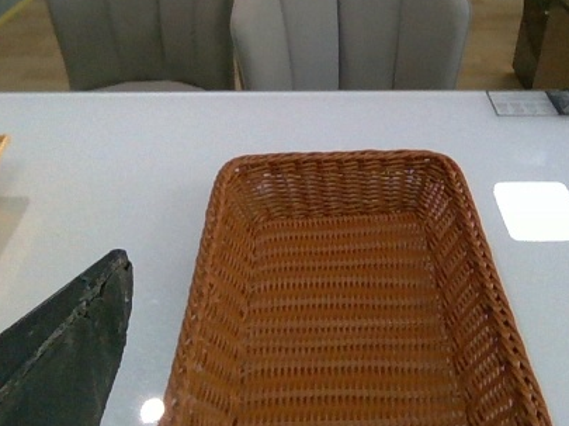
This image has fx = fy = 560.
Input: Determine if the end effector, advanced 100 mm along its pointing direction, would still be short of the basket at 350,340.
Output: yep
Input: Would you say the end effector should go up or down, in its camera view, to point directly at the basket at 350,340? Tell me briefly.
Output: Direction: down.
